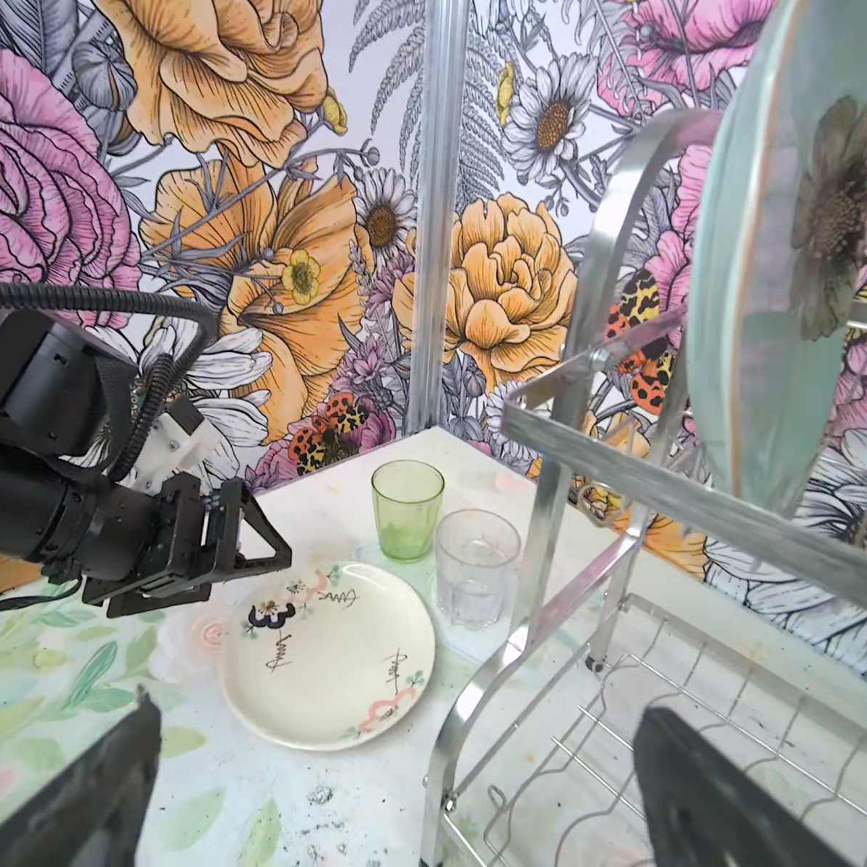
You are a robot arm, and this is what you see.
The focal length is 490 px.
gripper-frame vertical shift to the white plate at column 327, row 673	280 mm down
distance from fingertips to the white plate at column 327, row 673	385 mm
